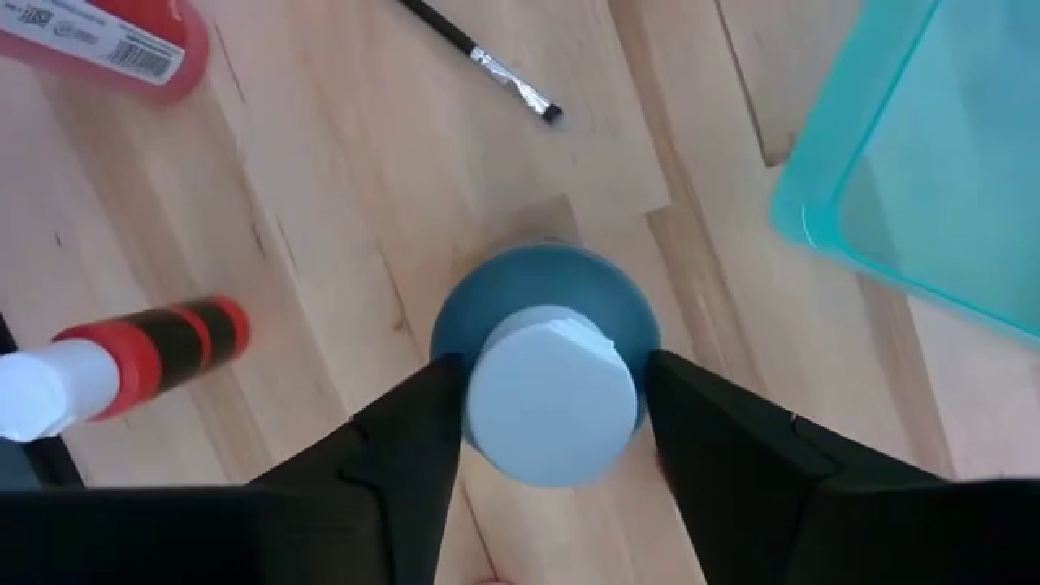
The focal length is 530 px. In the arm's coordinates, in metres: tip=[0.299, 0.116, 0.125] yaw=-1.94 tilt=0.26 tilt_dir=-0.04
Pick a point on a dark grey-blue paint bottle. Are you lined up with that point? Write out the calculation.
Dark grey-blue paint bottle: at (545, 382)
Spot straight below the gripper: (568, 380)
Gap right in the image ~ -0.004 m
Gap up in the image ~ 0.006 m
Image right, in the arm's axes = (cos(yaw), sin(yaw)) = (cos(-1.94), sin(-1.94)) = (-0.361, -0.933)
Image up, in the arm's axes = (-sin(yaw), cos(yaw)) = (0.933, -0.361)
Move = gap right * image right + gap up * image up = -0.004 * (-0.361, -0.933) + 0.006 * (0.933, -0.361) = (0.007, 0.002) m
Goal = tip + move = (0.299, 0.116) + (0.007, 0.002) = (0.306, 0.118) m
Distance to move = sqrt(0.007**2 + 0.002**2) = 0.007 m
Lined up (within 0.02 m)? 0.007 < 0.02, so yes
